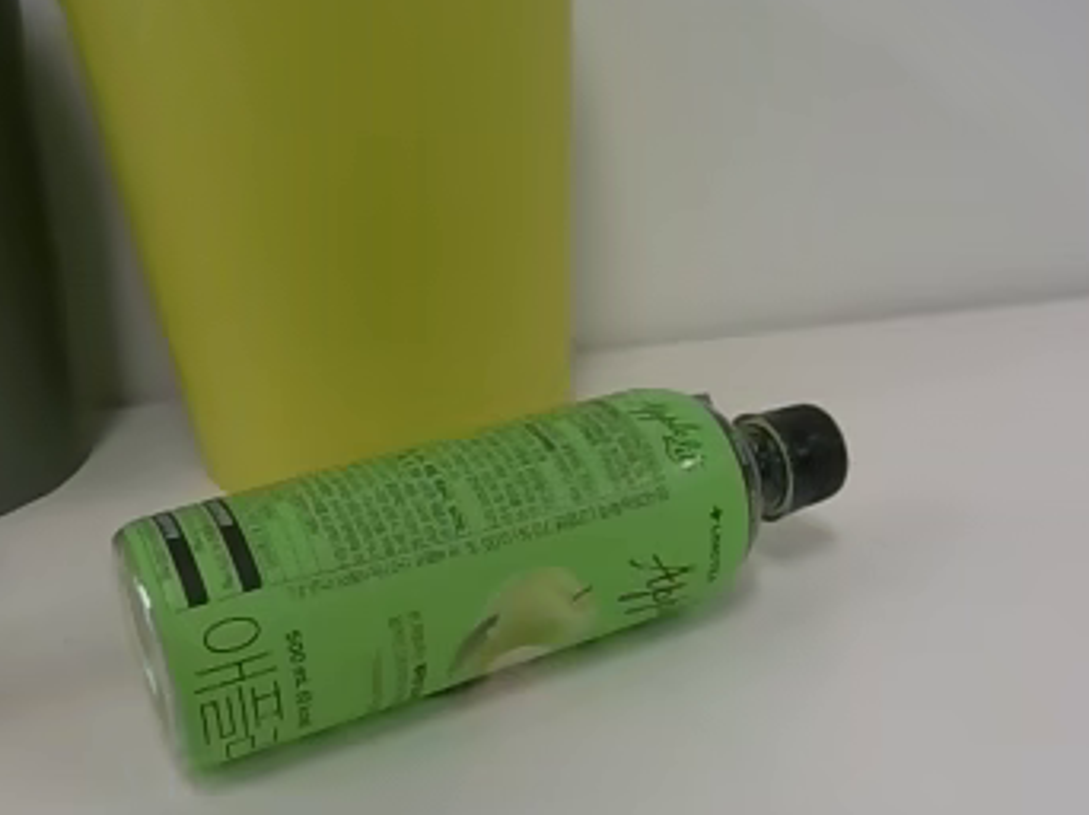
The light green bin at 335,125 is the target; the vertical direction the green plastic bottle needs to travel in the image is up.
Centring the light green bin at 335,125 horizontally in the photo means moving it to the right.
